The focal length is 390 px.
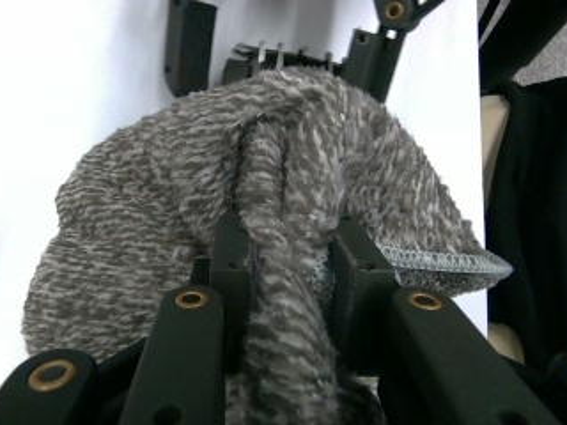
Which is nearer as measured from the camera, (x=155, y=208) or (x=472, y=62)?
(x=155, y=208)

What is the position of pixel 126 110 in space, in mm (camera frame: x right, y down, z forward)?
(-78, -51, 185)

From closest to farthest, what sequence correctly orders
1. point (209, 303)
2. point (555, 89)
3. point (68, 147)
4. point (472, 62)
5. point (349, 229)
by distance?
point (209, 303) → point (349, 229) → point (68, 147) → point (472, 62) → point (555, 89)

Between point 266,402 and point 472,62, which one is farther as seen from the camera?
point 472,62

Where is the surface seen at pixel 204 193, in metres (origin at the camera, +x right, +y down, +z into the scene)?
(-0.019, -0.004, 0.091)

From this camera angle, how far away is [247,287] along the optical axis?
2.83 inches

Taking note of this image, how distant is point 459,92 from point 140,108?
0.558 ft

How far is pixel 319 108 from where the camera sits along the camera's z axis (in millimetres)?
92

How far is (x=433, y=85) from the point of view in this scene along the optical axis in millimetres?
216

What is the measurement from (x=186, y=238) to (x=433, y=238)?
60 millimetres

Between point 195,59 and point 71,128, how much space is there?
0.070 metres

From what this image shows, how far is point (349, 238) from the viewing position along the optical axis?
8.5 centimetres

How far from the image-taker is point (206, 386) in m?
0.049

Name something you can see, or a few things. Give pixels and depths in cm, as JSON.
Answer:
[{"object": "grey cloth", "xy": [264, 204], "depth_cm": 8.7}]

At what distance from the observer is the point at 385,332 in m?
0.074

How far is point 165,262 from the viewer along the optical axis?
0.091 meters

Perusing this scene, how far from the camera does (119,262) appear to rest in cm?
9.0
